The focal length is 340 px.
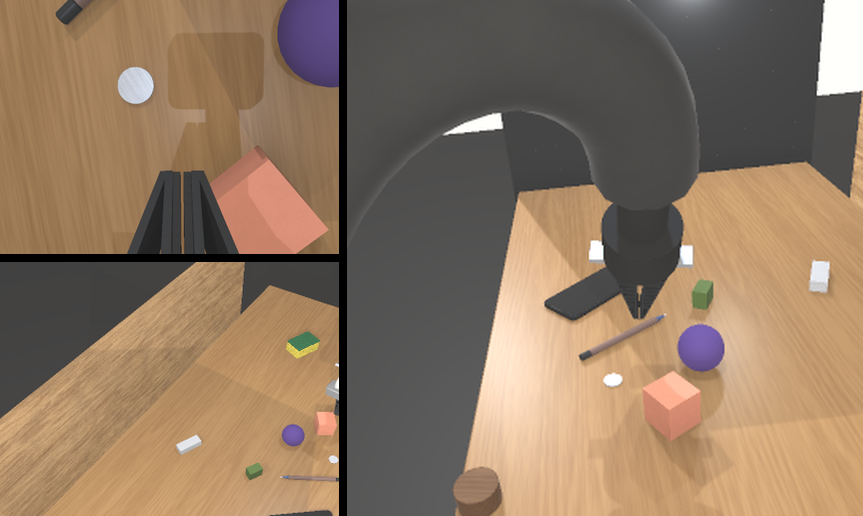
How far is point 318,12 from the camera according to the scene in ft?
0.47

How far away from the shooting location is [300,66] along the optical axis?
160 millimetres

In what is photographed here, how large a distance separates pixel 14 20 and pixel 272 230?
0.20 m

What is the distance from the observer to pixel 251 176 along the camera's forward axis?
0.16m

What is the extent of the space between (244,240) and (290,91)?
0.09m

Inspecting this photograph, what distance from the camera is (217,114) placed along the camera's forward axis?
205 millimetres

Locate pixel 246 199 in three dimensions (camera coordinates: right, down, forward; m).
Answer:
(0.037, 0.035, 0.164)

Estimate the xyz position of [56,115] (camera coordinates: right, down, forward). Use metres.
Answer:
(-0.072, -0.008, 0.219)

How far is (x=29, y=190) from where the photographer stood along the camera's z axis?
227mm

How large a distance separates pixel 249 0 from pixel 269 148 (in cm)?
8.8

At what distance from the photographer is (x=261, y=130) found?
0.666 feet

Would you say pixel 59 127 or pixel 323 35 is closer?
pixel 323 35

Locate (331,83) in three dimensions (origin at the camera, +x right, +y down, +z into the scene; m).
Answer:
(0.077, -0.021, 0.160)

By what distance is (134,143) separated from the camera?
0.21 meters

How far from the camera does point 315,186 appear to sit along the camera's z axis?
20.2cm

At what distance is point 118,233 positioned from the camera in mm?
222

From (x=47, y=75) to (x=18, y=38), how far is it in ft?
0.10

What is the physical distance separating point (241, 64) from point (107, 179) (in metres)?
0.11

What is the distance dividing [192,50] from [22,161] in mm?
132
